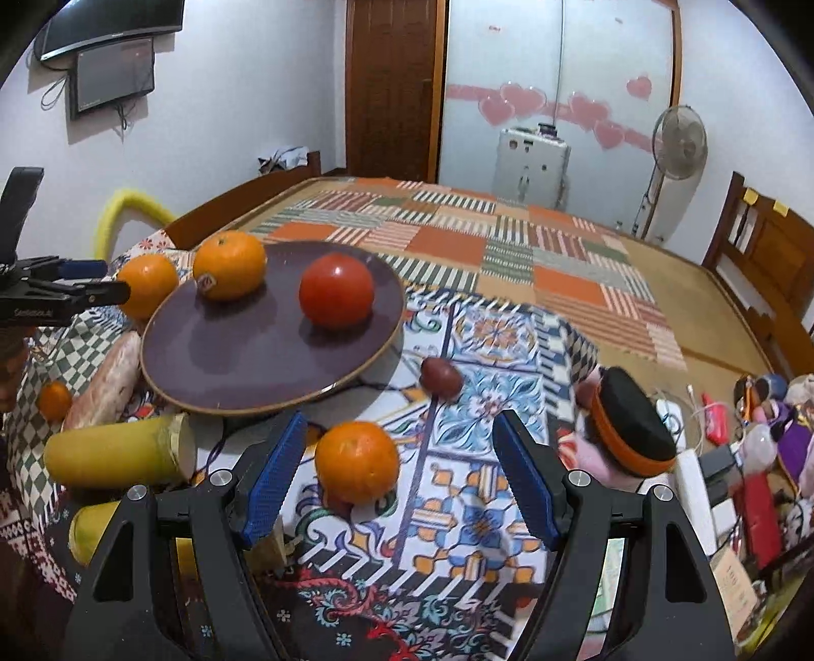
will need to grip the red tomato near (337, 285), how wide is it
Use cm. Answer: 4.6cm.
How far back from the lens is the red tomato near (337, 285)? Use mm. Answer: 179mm.
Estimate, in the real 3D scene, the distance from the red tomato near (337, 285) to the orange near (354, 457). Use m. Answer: 0.101m.
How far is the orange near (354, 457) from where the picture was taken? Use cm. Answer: 11.7cm.
